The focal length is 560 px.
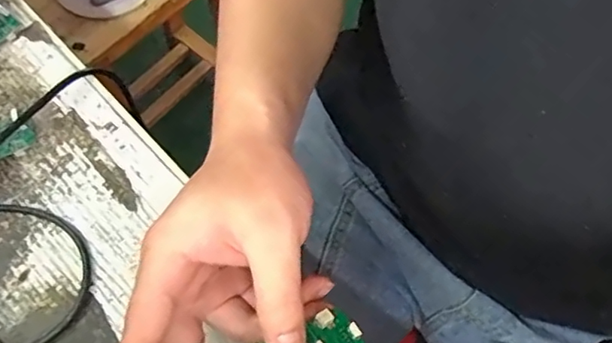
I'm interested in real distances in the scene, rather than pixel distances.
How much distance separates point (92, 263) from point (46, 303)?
1.34 inches

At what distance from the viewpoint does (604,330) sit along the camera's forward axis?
0.418m

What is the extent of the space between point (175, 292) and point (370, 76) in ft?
1.003

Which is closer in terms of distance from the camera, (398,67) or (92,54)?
(398,67)

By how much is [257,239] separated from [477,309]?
0.238 metres

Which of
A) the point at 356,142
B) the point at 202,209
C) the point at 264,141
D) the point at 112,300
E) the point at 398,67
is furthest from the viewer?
the point at 356,142

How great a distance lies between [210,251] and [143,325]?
0.043 meters

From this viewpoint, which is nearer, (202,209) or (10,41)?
(202,209)

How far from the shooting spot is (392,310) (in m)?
0.476

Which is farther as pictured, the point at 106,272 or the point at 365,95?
the point at 365,95

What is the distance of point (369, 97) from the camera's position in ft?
1.597

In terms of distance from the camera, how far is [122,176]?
34.9cm

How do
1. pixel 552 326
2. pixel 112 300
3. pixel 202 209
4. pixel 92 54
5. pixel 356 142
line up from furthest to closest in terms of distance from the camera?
pixel 92 54, pixel 356 142, pixel 552 326, pixel 112 300, pixel 202 209

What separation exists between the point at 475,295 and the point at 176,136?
0.744m

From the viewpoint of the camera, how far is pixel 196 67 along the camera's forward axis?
1.121m

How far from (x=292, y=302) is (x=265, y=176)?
0.059m

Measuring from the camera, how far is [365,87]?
492mm

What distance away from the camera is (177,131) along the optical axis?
1.048m

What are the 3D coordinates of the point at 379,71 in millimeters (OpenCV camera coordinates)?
(61, -84, 490)

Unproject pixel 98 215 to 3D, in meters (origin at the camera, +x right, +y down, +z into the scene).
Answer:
(-0.127, 0.027, 0.338)

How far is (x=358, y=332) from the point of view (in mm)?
265

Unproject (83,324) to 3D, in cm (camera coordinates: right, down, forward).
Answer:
(-12.6, 8.6, 30.7)

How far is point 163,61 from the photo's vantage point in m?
1.114
